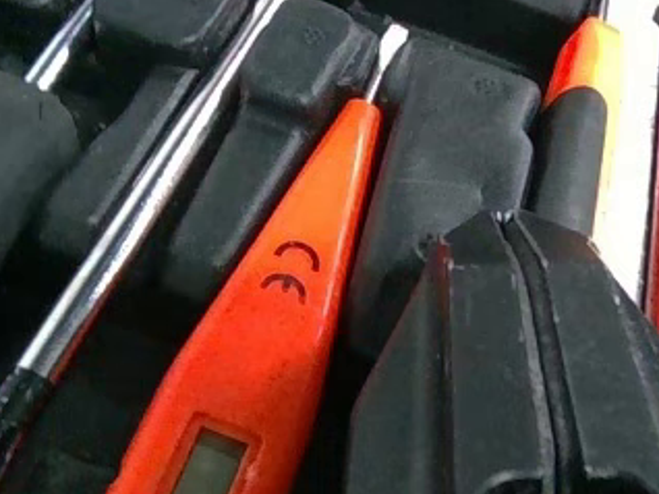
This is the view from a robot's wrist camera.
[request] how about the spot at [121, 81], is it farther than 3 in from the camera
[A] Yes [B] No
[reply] A
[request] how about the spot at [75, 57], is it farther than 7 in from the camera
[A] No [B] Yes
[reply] A
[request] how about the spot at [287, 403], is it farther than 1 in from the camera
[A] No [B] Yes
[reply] B
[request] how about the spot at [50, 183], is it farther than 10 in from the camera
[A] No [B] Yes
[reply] A
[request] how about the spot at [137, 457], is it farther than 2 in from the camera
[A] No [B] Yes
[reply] B
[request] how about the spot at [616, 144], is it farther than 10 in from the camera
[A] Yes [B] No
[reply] B
